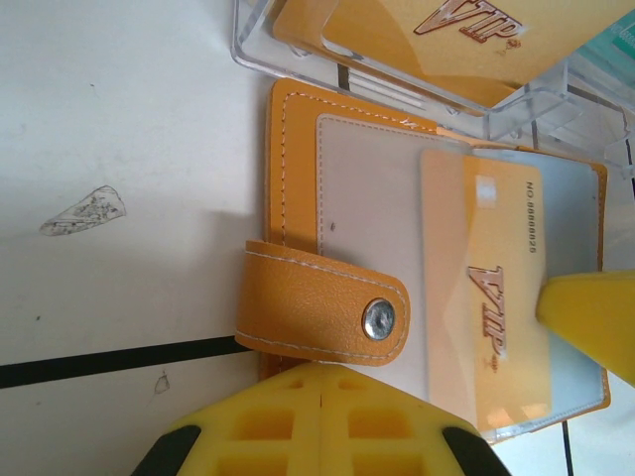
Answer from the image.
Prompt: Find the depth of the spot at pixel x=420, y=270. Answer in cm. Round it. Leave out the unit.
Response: 11

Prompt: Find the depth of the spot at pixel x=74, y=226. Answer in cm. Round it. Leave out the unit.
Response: 8

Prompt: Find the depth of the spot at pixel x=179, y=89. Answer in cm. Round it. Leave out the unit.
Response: 9

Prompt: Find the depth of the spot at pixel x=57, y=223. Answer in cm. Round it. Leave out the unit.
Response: 7

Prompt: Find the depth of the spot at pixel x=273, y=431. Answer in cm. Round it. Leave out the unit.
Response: 7

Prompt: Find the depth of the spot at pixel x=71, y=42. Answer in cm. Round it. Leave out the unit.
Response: 8

